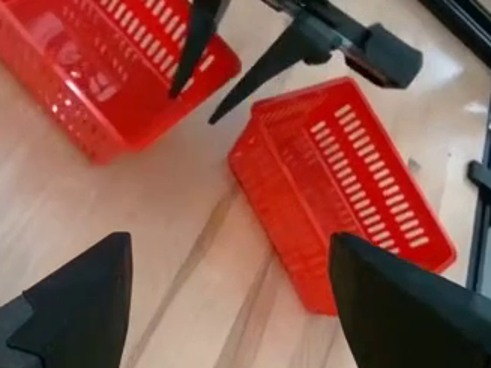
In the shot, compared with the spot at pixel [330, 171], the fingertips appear lower.
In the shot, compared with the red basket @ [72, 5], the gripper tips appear lower.
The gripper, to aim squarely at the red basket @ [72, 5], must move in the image up.
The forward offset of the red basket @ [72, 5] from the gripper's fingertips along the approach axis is 10.3 inches.
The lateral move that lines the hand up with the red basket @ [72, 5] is 3.5 inches to the left.
